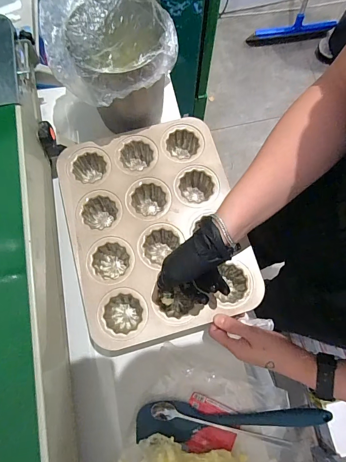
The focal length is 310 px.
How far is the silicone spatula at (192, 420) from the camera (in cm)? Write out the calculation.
Endpoints: (135, 421), (331, 416)
True span ≈ 27.5 cm
Span in pixels = √((331 − 135)² + (421 − 416)²) = 196 px
Distance from the camera = focal length × true span / span in pixels = 310 × 27.5 / 196 = 43.5 cm
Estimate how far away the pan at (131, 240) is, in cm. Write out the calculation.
Endpoints: (126, 133), (183, 334)
True span ≈ 33.0 cm
Span in pixels = √((183 − 126)² + (334 − 133)²) = 209 px
Distance from the camera = focal length × true span / span in pixels = 310 × 33.0 / 209 = 48.9 cm
